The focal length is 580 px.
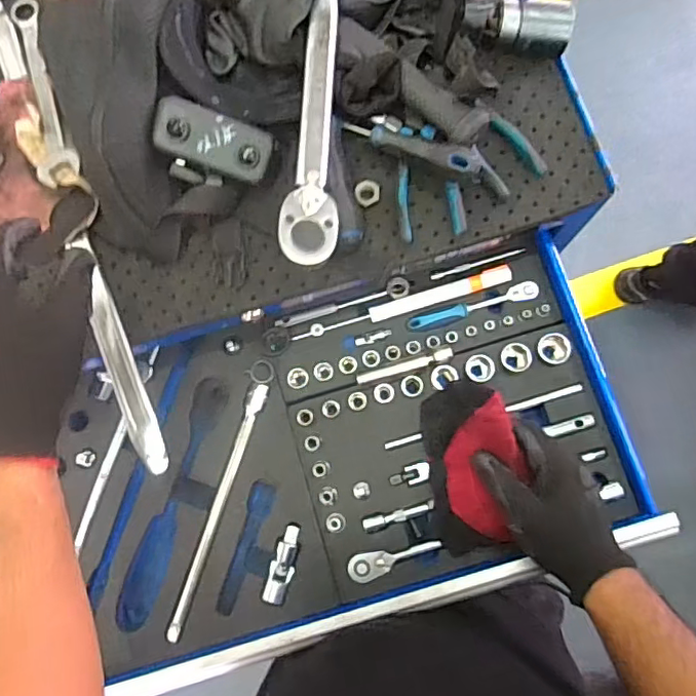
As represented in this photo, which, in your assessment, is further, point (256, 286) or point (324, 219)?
point (256, 286)

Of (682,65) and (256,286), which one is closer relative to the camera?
(256,286)

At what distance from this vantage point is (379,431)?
0.553 metres

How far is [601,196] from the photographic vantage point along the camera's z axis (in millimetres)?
497

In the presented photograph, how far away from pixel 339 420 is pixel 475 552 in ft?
0.559

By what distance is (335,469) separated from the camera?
550mm

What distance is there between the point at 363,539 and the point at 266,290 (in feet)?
0.811

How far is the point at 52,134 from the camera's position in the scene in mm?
512

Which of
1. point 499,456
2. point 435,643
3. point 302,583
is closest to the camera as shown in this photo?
point 435,643

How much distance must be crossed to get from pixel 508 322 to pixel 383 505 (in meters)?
0.211

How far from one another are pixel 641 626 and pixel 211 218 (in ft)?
1.533

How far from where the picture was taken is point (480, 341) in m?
0.553

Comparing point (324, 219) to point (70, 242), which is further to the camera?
point (70, 242)

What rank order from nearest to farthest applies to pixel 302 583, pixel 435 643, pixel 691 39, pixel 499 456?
pixel 435 643 → pixel 499 456 → pixel 302 583 → pixel 691 39

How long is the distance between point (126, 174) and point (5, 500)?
26.9 centimetres

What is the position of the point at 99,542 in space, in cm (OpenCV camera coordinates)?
(-23.7, 18.5, 55.4)

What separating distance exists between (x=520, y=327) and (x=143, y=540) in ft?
1.363

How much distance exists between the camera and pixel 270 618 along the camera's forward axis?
1.733ft

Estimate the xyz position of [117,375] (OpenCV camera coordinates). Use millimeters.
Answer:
(-193, 23, 486)

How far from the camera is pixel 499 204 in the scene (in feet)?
1.653

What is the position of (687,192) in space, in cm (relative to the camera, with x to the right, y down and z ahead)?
(82.8, -38.0, 141.8)

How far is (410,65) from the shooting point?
511mm

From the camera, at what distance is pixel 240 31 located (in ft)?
1.735
